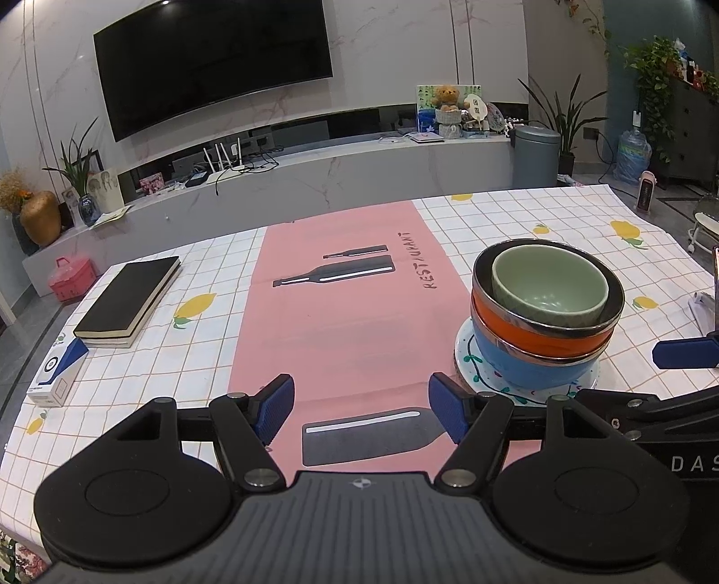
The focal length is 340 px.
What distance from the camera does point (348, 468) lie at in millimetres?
245

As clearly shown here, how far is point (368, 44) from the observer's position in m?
1.314

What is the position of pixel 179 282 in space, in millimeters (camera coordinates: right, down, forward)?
(-309, -30, 511)

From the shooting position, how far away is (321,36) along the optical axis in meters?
1.190

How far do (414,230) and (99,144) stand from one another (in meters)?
1.900

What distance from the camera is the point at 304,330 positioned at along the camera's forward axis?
0.383 metres

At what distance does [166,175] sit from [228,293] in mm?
1568

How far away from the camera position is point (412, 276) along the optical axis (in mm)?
442

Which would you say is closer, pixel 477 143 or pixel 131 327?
pixel 131 327

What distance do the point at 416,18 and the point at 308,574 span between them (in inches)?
75.95

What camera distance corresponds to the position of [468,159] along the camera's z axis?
4.993 feet

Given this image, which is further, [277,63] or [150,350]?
[277,63]

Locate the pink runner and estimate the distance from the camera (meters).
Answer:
(342, 314), 0.396 meters

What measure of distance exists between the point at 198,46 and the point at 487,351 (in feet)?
5.661

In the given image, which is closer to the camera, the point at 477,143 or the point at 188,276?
the point at 188,276

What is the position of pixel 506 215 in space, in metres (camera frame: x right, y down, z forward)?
(0.268, -0.154, 0.561)

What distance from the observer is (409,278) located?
0.437 meters

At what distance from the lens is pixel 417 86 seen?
4.879 ft
